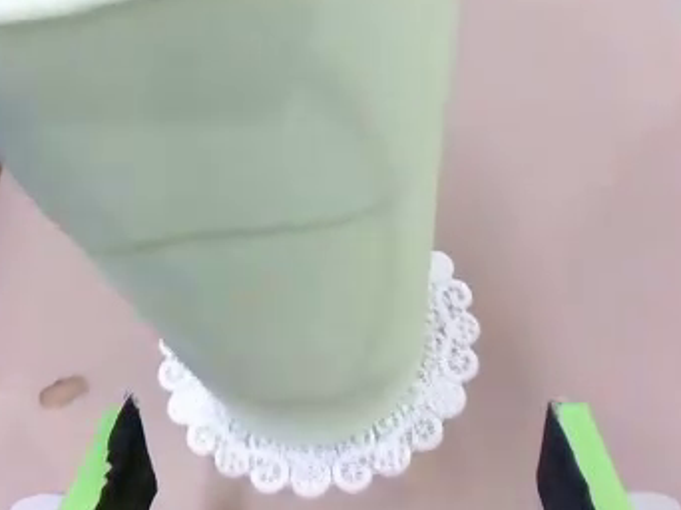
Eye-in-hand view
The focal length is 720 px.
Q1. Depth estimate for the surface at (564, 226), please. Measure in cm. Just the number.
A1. 22.8

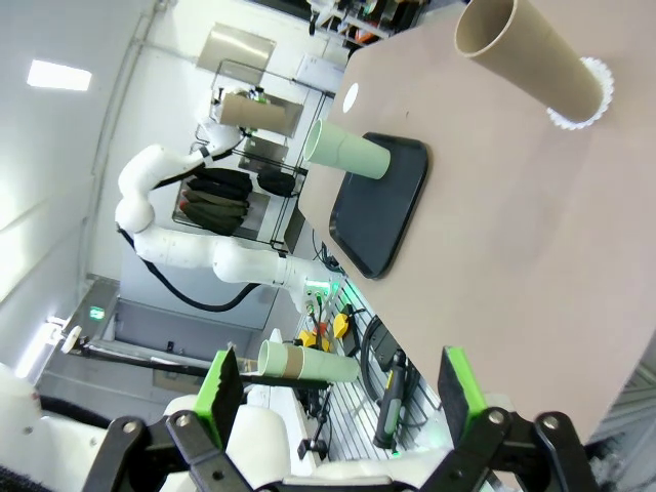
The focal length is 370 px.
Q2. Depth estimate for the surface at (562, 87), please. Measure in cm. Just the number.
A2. 28.0

